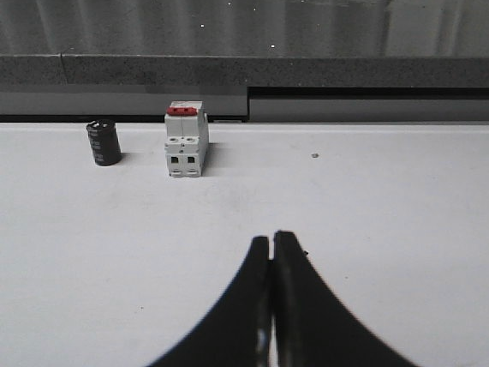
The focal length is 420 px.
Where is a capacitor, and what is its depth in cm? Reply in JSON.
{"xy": [101, 130], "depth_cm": 46.8}
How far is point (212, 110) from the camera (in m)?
0.58
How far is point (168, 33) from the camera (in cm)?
62.4
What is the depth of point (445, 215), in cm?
41.0
